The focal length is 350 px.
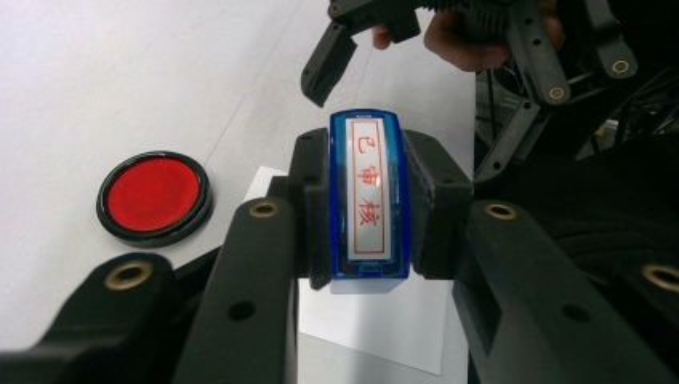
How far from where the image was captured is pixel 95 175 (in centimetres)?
24.2

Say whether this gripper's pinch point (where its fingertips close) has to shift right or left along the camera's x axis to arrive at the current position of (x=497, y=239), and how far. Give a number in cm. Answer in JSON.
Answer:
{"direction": "right", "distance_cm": 2.7}

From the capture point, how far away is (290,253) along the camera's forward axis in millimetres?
66

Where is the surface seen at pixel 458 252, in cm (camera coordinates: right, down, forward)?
(2.9, 1.5, 8.4)

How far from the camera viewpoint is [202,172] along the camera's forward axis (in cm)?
23.7

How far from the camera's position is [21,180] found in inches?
9.26

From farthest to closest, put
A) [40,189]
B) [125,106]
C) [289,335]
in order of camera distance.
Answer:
[125,106], [40,189], [289,335]

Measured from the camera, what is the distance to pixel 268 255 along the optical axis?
2.58 inches

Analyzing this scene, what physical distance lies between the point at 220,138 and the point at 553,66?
0.222 meters

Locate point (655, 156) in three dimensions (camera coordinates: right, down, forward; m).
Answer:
(0.249, -0.029, 0.272)

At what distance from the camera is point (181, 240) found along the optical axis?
221 mm

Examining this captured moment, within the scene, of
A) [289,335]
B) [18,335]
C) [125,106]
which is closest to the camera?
[289,335]

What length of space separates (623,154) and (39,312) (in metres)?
0.426

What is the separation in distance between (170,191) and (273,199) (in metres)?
0.172

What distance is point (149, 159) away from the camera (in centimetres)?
23.8

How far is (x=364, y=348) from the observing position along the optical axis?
7.75 inches

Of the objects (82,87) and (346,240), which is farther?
(82,87)

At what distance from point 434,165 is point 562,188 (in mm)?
228

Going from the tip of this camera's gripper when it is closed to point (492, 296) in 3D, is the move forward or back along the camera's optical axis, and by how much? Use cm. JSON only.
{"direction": "back", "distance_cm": 3.1}

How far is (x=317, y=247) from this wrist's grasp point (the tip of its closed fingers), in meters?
0.028

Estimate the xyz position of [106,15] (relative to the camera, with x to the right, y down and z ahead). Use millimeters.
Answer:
(-230, -175, 340)

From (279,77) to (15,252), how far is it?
225 mm

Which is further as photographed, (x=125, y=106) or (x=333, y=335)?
(x=125, y=106)

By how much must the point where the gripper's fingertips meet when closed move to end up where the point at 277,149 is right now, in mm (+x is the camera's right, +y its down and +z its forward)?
(-52, -28, 161)

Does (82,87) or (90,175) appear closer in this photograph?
(90,175)

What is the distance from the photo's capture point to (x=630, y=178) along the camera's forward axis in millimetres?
270

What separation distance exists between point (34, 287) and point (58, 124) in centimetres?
13.1
